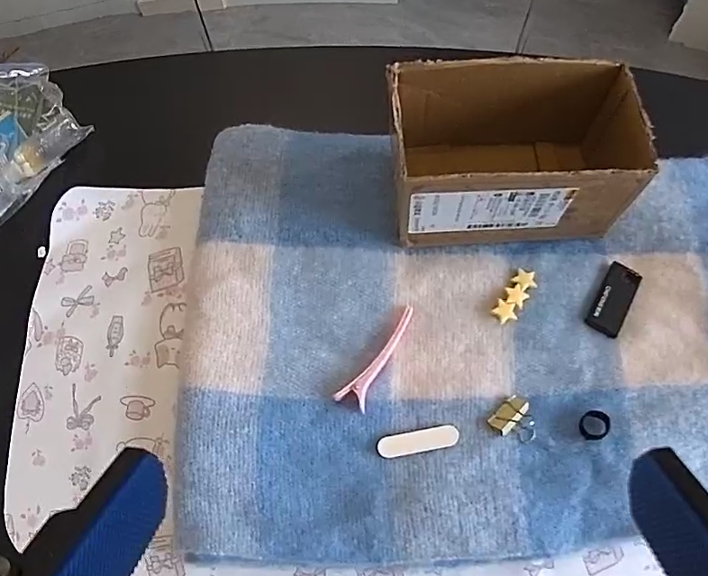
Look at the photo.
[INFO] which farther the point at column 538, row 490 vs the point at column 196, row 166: The point at column 196, row 166
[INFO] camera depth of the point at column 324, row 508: 16in
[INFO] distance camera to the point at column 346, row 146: 21in
